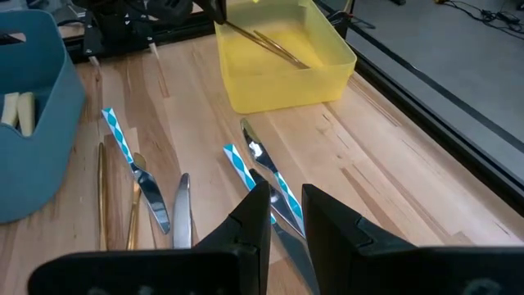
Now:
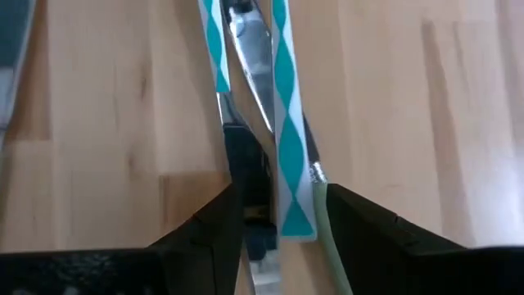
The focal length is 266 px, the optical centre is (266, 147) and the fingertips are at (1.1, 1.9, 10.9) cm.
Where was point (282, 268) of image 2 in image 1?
out of view
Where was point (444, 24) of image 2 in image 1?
[349, 166]
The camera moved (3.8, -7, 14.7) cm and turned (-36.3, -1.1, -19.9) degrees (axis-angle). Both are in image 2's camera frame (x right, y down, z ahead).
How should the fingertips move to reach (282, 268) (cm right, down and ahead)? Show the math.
Same point in image 1: out of view, so can't triangulate
Estimated depth ≈ 11.9 cm
Right of the camera = (x - centre x) × depth / focal length = (282 - 266) × 11.9 / 266 = 0.7 cm
Down from the camera = (y - centre y) × depth / focal length = (268 - 147) × 11.9 / 266 = 5.4 cm
From the fingertips = (right, down, depth) - fingertips = (0.7, 5.4, 11.9) - (1.1, 1.9, 10.9) = (-0.4, 3.5, 1.0) cm
Between the fingers? no
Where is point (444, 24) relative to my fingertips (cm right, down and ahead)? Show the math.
Same point in image 1: (349, 166)
Lens distortion: small
With the camera's turn undone = (349, 166) rotated by (36.3, 1.1, 19.9) degrees = (386, 19)
Shift in x = 386 - 444 = -58 px
Pixels from centre = 386 - 266 = 120 px
Depth = (focal length × move right - pixels from centre × move ahead) / shift = (266 × 3.8 - 120 × 14.7) / (-58) = (1010.8 - 1764) / (-58) = -753.2 / (-58) = 13.0 cm
Right of the camera ≈ 8.9 cm
Down from the camera ≈ -6.1 cm
From the fingertips = (right, down, depth) - fingertips = (8.9, -6.1, 13.0) - (1.1, 1.9, 10.9) = (7.8, -8.0, 2.1) cm
Between the fingers? no
